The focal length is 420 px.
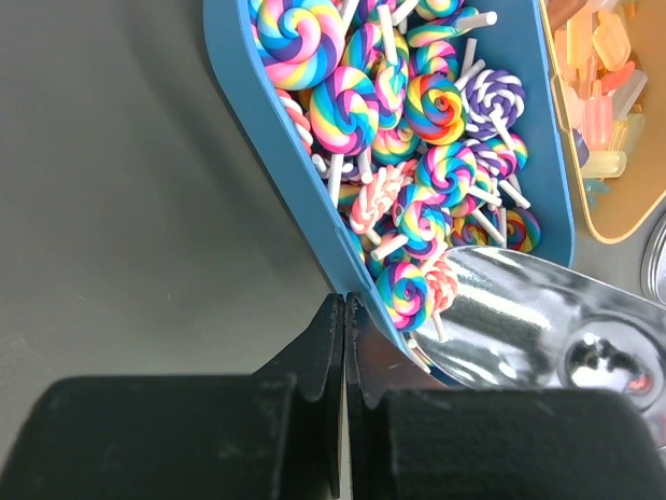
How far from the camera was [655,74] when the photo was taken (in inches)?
8.56

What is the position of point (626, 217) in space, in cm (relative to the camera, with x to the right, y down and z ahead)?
(15.7, -1.8, 21.9)

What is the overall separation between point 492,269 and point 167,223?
0.389 ft

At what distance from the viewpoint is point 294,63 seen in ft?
0.35

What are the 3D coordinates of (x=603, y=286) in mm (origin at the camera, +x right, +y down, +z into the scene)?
(106, 14, 161)

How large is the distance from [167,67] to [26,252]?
0.223ft

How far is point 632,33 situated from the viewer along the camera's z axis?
0.21 metres

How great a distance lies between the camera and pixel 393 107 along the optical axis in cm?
13.0

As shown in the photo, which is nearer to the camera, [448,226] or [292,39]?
[292,39]

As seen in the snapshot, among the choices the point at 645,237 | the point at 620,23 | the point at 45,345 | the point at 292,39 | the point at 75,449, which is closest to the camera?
the point at 75,449

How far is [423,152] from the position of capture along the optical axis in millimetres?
147

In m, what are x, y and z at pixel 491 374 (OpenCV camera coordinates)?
(0.062, 0.049, 0.163)

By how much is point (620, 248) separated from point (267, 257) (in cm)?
27.7

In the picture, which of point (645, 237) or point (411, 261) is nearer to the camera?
point (411, 261)

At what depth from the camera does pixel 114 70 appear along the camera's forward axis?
0.12m

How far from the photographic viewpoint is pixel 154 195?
135 mm

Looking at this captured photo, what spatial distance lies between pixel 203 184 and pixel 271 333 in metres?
0.07

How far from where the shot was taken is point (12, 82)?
0.363 ft

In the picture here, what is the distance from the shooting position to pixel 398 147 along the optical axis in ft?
0.46

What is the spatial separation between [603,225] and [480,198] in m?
0.10

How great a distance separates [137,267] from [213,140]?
49 millimetres

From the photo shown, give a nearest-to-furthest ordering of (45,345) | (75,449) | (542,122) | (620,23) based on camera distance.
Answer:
(75,449), (45,345), (542,122), (620,23)

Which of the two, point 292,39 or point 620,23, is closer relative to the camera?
point 292,39
